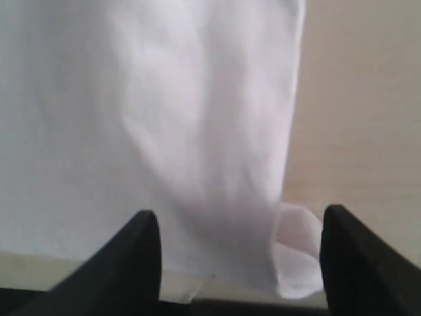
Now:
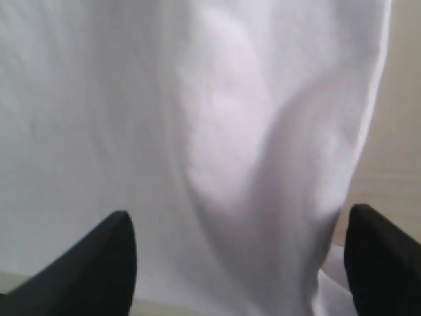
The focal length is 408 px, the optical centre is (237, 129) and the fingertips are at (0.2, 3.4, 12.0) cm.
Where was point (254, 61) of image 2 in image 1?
[187, 16]
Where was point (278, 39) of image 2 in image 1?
out of view
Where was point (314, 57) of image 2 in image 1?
[241, 13]
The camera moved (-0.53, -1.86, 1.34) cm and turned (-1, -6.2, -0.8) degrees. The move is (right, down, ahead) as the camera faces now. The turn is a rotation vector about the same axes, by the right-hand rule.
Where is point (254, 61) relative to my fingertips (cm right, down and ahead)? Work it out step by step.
In image 1: (187, 16)
Lens distortion: small
With the camera's turn undone = (187, 16) rotated by (1, 6.2, 0.8) degrees = (233, 9)
Shift in y = 9 - 61 = -52 px
Pixels from centre = 9 - 129 = -120 px
Depth = (focal length × move down - pixels from centre × move ahead) / shift = (408 × (-1.86) - (-120) × 1.34) / (-52) = (-758.88 - (-160.8)) / (-52) = -598.08 / (-52) = 11.5 cm
Right of the camera = (x - centre x) × depth / focal length = (254 - 237) × 11.5 / 408 = 0.5 cm
Down from the camera = (y - centre y) × depth / focal length = (61 - 129) × 11.5 / 408 = -1.9 cm
Offset = (right, down, depth) - fingertips = (0.5, -1.9, 11.5) - (0.2, 3.4, 12.0) = (0.3, -5.3, -0.5) cm
Is that point where the fingertips would close? no
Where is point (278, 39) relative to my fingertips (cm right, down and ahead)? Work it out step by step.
In image 1: out of view, so can't triangulate
Estimated depth ≈ 10.9 cm
Right of the camera = (x - centre x) × depth / focal length = (278 - 237) × 10.9 / 408 = 1.1 cm
Down from the camera = (y - centre y) × depth / focal length = (39 - 129) × 10.9 / 408 = -2.4 cm
Offset = (right, down, depth) - fingertips = (1.1, -2.4, 10.9) - (0.2, 3.4, 12.0) = (0.9, -5.8, -1.1) cm
Is that point where the fingertips would close? no
